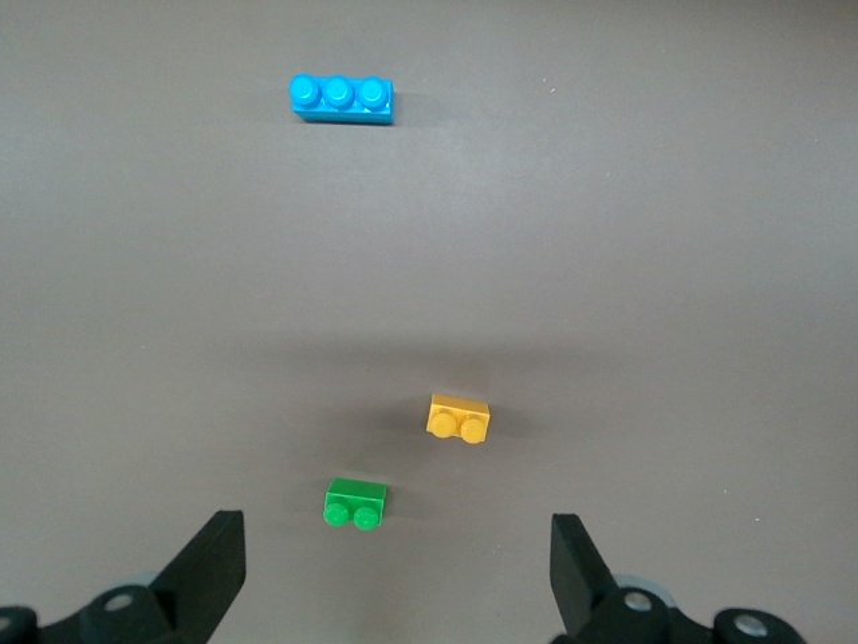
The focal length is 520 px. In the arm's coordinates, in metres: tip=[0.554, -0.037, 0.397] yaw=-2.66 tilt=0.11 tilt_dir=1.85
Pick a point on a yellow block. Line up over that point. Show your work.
Yellow block: at (453, 416)
Where the gripper would land: (431, 312)
Gap right in the image ≈ 0.022 m
Gap up in the image ≈ -0.102 m
Image right, in the arm's axes = (cos(yaw), sin(yaw)) = (cos(-2.66), sin(-2.66)) = (-0.886, -0.463)
Image up, in the arm's axes = (-sin(yaw), cos(yaw)) = (0.463, -0.886)
Move = gap right × image right + gap up × image up = 0.022 × (-0.886, -0.463) + (-0.102) × (0.463, -0.886) = (-0.067, 0.080) m
New position = tip + move = (0.554, -0.037) + (-0.067, 0.080) = (0.487, 0.043) m
Length of the move = √((-0.067)² + 0.080²) = 0.104 m
Lined up before moving (within 0.02 m)? 0.104 ≥ 0.02, so no
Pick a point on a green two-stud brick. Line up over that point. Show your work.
Green two-stud brick: at (355, 502)
Where the gripper would land: (431, 312)
Gap right in the image ≈ -0.084 m
Gap up in the image ≈ -0.197 m
Image right, in the arm's axes = (cos(yaw), sin(yaw)) = (cos(-2.66), sin(-2.66)) = (-0.886, -0.463)
Image up, in the arm's axes = (-sin(yaw), cos(yaw)) = (0.463, -0.886)
Move = gap right × image right + gap up × image up = -0.084 × (-0.886, -0.463) + (-0.197) × (0.463, -0.886) = (-0.017, 0.213) m
New position = tip + move = (0.554, -0.037) + (-0.017, 0.213) = (0.537, 0.176) m
Length of the move = √((-0.017)² + 0.213²) = 0.214 m
Lined up before moving (within 0.02 m)? 0.214 ≥ 0.02, so no
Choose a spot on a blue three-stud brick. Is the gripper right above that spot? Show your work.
Blue three-stud brick: at (338, 99)
Where the gripper would land: (431, 312)
Gap right in the image ≈ -0.082 m
Gap up in the image ≈ 0.209 m
Image right, in the arm's axes = (cos(yaw), sin(yaw)) = (cos(-2.66), sin(-2.66)) = (-0.886, -0.463)
Image up, in the arm's axes = (-sin(yaw), cos(yaw)) = (0.463, -0.886)
Move = gap right × image right + gap up × image up = -0.082 × (-0.886, -0.463) + 0.209 × (0.463, -0.886) = (0.169, -0.147) m
New position = tip + move = (0.554, -0.037) + (0.169, -0.147) = (0.723, -0.184) m
Length of the move = √(0.169² + (-0.147)²) = 0.224 m
Lined up (within 0.02 m)? 0.224 ≥ 0.02, so no
